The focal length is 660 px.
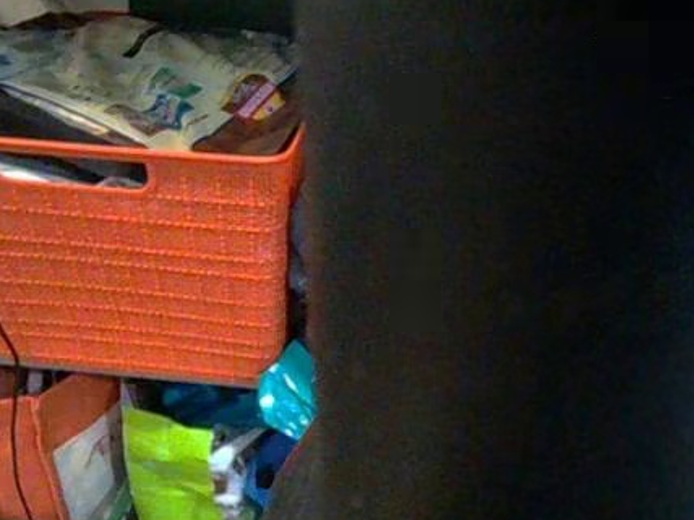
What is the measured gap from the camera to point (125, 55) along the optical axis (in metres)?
0.560

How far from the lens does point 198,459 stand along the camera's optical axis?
0.660 m

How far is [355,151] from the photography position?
0.212 feet

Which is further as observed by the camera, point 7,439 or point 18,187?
point 7,439

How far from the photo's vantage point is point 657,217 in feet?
0.191

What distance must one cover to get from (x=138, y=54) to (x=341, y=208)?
546 millimetres

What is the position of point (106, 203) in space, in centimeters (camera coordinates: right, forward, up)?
(-15.5, 44.4, 3.6)

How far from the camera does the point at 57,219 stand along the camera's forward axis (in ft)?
1.499

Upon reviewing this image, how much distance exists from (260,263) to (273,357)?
3.68 inches

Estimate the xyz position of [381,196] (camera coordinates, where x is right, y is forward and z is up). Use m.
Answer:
(0.003, 0.064, 0.006)

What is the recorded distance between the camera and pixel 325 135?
2.63 inches

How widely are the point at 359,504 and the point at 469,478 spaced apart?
0.014 m

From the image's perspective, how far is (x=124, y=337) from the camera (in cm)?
52.2

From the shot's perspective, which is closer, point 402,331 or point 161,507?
point 402,331

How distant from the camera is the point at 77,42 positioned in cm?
57.4

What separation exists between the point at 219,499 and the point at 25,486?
193 mm

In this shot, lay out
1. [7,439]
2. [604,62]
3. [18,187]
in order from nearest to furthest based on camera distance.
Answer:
[604,62] < [18,187] < [7,439]

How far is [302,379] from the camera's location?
1.666 ft

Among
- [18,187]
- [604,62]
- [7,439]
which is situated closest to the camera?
[604,62]

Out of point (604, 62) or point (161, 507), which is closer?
point (604, 62)

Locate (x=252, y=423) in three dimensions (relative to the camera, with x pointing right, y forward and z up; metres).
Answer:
(-0.095, 0.670, -0.166)

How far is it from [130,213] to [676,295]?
1.388 feet
